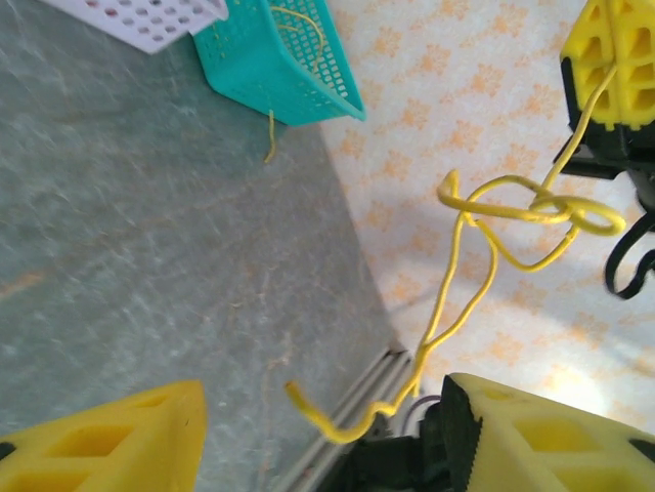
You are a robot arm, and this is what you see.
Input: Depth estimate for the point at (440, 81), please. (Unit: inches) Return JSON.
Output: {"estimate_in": 26.8}
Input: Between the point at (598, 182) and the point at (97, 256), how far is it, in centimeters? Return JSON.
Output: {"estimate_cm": 64.8}
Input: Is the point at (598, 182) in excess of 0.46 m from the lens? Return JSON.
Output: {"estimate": true}
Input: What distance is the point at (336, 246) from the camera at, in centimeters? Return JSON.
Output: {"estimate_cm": 59.5}
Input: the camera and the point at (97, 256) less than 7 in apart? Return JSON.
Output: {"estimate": false}
